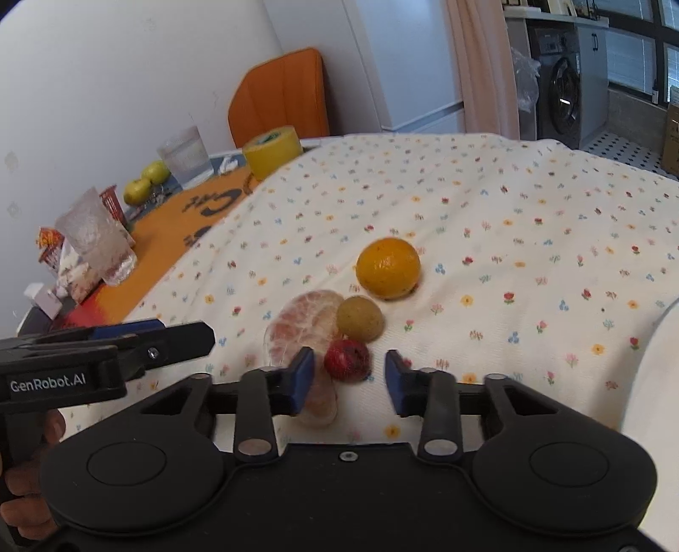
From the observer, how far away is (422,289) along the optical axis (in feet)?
0.651

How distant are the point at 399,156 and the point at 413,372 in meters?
0.299

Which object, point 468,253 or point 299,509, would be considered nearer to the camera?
point 299,509

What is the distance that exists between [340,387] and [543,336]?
0.115 metres

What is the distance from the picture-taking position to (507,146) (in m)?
0.285

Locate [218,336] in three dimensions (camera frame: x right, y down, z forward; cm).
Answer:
(-9.8, 4.2, 22.3)

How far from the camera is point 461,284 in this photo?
7.49 inches

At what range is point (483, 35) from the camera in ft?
2.318

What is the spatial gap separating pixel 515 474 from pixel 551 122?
169.6 centimetres

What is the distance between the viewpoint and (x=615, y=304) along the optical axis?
0.469ft

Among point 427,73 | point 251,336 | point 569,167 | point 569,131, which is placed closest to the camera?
point 251,336

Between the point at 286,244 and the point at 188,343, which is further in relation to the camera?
the point at 286,244

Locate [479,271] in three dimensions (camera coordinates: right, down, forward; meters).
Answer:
(0.085, -0.007, 0.193)

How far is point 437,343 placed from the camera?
0.554ft

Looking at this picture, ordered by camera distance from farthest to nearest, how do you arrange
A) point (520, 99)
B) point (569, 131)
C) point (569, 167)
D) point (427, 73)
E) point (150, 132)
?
1. point (569, 131)
2. point (520, 99)
3. point (150, 132)
4. point (427, 73)
5. point (569, 167)

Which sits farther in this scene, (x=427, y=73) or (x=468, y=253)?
(x=427, y=73)

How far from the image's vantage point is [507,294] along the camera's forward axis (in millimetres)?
172

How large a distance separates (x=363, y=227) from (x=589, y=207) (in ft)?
0.639

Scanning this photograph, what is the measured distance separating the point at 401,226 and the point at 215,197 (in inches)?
12.17

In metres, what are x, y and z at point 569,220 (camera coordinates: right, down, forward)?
(0.168, -0.047, 0.196)

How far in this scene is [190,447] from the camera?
0.169 ft

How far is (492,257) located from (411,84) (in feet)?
2.595

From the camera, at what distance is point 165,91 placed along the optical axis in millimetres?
841
